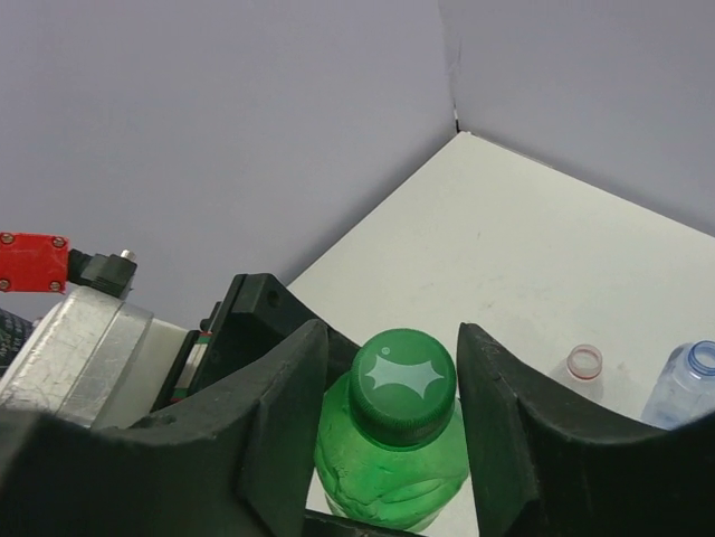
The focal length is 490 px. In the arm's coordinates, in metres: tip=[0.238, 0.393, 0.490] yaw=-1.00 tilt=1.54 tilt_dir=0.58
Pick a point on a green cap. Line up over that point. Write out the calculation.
Green cap: at (404, 383)
Where the gripper would land: below the image
Offset right in the image ≈ 0.005 m
Offset up in the image ≈ -0.020 m (measured parallel to the ground, though from here the point appears above the landing spot)
Image right, in the arm's axes = (cos(yaw), sin(yaw)) = (cos(-1.00), sin(-1.00)) = (0.540, -0.841)
Image up, in the arm's axes = (-sin(yaw), cos(yaw)) = (0.841, 0.540)
Move = offset right × image right + offset up × image up = 0.005 × (0.540, -0.841) + (-0.020) × (0.841, 0.540) = (-0.014, -0.015) m
Goal = tip + move = (0.238, 0.393) + (-0.014, -0.015) = (0.224, 0.378) m
Length of the move = √((-0.014)² + (-0.015)²) = 0.021 m
Lined up already (within 0.02 m)? 0.021 ≥ 0.02, so no
